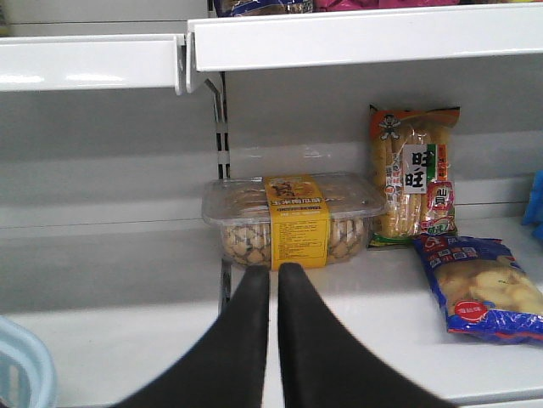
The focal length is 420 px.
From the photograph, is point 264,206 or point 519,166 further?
point 519,166

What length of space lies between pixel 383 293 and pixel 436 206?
170 millimetres

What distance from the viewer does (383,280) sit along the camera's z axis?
1.732 feet

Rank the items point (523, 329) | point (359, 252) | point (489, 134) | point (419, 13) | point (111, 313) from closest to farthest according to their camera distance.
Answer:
point (419, 13)
point (523, 329)
point (111, 313)
point (359, 252)
point (489, 134)

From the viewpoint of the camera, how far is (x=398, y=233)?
1.964ft

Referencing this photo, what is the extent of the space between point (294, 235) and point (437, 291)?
6.85 inches

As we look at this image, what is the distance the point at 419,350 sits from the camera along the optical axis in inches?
16.30

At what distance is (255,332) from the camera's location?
0.080 m

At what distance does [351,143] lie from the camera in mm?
644

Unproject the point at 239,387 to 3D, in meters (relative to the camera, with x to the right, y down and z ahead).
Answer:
(-0.005, 0.029, 0.062)

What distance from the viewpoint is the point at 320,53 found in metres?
0.255

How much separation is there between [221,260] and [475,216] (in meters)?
0.418

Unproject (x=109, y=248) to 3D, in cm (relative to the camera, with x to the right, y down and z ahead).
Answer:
(-24.4, 8.8, 63.2)

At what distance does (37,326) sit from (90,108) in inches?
11.87

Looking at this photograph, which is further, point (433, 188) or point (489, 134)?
point (489, 134)

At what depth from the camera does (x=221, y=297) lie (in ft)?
1.697

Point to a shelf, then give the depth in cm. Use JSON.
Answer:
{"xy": [128, 340], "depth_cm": 44.6}

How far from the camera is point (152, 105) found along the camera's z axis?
609 millimetres
